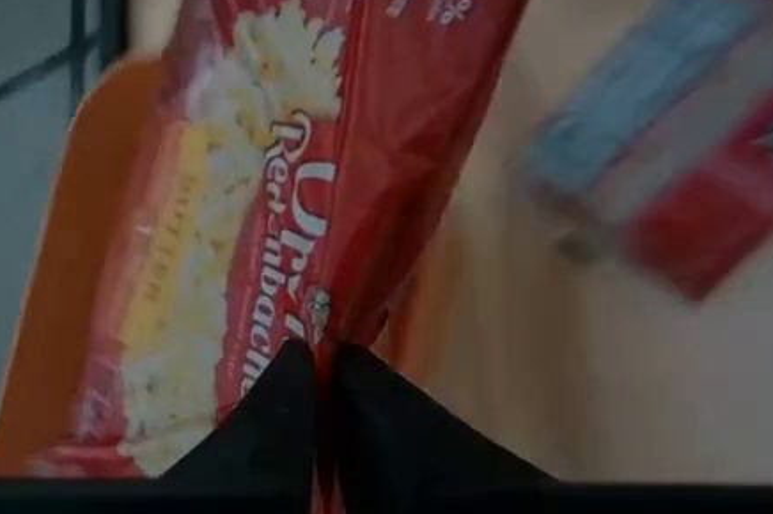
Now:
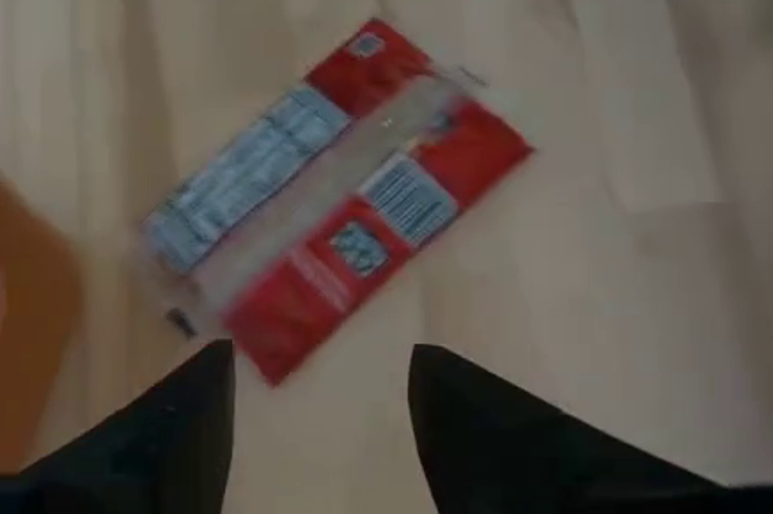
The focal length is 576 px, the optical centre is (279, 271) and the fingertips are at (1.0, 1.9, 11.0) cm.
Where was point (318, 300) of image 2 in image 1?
[744, 207]
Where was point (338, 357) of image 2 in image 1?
out of view
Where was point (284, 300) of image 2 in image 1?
[699, 212]
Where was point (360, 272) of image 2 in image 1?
out of view
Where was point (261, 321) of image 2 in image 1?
[672, 238]
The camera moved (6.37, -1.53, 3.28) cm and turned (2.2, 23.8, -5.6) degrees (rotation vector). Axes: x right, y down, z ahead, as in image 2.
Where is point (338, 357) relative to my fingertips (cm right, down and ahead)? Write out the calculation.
Match in image 1: out of view, so can't triangulate
Depth by eye ≈ 25.3 cm
Right of the camera = (x - centre x) · depth / focal length = (338 - 279) · 25.3 / 576 = 2.6 cm
Down from the camera = (y - centre y) · depth / focal length = (357 - 271) · 25.3 / 576 = 3.8 cm
Offset = (right, down, depth) - fingertips = (2.6, 3.8, 25.3) - (1.0, 1.9, 11.0) = (1.6, 1.9, 14.3) cm
Between the fingers? no
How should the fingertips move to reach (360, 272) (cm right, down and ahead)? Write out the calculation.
Match in image 1: out of view, so can't triangulate
Depth by eye ≈ 25.3 cm
Right of the camera = (x - centre x) · depth / focal length = (360 - 279) · 25.3 / 576 = 3.6 cm
Down from the camera = (y - centre y) · depth / focal length = (272 - 271) · 25.3 / 576 = 0.0 cm
Offset = (right, down, depth) - fingertips = (3.6, 0.0, 25.3) - (1.0, 1.9, 11.0) = (2.6, -1.9, 14.3) cm
Between the fingers? no
